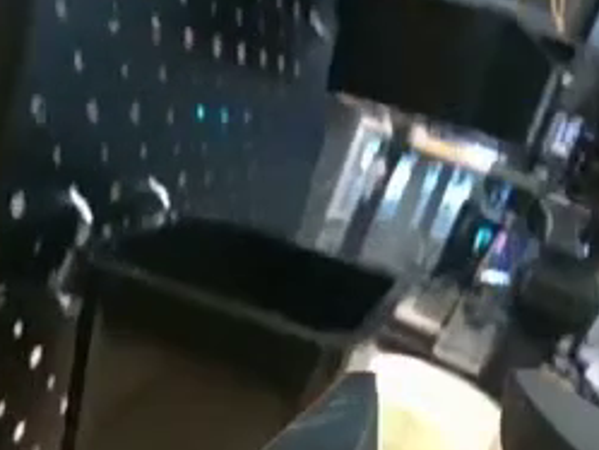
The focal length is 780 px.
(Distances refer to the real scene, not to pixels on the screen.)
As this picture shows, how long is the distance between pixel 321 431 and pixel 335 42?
34.6 centimetres

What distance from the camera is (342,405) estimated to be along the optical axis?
9.0cm

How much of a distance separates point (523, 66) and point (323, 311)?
191 millimetres

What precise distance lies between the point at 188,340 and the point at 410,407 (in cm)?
40.4

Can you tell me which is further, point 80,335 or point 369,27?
point 369,27

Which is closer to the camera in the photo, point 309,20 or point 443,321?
point 309,20

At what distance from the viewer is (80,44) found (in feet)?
0.667

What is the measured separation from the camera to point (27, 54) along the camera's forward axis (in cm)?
18.4

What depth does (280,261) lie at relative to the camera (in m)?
0.281

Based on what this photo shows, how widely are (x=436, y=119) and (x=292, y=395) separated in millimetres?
229

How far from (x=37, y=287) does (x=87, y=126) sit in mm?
46

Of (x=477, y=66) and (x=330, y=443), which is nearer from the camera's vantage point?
(x=330, y=443)

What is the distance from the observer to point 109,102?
0.741 ft

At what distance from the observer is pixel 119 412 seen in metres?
0.217

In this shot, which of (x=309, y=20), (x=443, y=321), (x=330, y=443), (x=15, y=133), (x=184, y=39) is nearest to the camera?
(x=330, y=443)

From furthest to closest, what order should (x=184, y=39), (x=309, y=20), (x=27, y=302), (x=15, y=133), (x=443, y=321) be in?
(x=443, y=321), (x=309, y=20), (x=184, y=39), (x=27, y=302), (x=15, y=133)

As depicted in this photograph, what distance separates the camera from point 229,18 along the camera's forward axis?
0.286 meters

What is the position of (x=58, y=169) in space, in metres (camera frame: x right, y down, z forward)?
(-0.063, -0.014, 0.213)

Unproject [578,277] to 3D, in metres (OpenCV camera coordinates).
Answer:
(0.257, 0.049, 0.695)

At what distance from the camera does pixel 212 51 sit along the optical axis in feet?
0.926

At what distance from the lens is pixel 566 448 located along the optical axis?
7.6 cm

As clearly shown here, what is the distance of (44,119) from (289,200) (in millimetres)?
249

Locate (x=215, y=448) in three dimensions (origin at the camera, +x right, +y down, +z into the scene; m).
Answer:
(-0.023, 0.061, 0.212)
